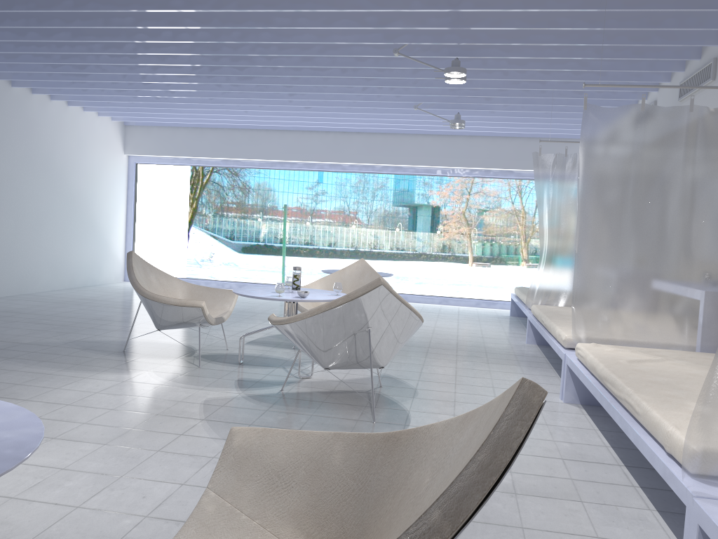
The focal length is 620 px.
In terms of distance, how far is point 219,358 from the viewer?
4589 millimetres

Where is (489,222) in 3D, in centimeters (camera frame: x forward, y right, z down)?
(1060, 223, -81)

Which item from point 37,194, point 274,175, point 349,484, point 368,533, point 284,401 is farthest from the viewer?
point 274,175

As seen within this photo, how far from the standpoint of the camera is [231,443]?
157cm

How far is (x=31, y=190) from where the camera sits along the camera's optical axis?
304 inches

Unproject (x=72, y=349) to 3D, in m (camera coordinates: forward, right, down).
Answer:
(4.62, -2.13, 0.60)

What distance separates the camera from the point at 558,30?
15.0 feet

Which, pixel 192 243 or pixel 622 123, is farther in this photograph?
pixel 192 243

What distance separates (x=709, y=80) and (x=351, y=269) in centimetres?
315

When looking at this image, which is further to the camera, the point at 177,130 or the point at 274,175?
the point at 274,175

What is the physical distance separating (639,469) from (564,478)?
0.42m

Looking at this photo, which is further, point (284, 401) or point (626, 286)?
point (626, 286)

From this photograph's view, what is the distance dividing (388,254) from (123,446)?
841 cm

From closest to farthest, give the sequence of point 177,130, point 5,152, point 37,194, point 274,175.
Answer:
point 5,152 → point 37,194 → point 177,130 → point 274,175

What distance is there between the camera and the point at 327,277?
5.60 meters

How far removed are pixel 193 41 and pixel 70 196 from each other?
4374mm

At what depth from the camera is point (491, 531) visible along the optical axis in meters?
2.11

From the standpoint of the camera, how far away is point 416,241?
10818 millimetres

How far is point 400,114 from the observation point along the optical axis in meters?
7.92

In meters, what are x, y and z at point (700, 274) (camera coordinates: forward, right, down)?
(3.78, 2.08, 0.03)

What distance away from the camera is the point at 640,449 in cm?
227

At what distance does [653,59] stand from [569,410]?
9.52ft

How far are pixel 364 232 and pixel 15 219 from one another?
5473mm
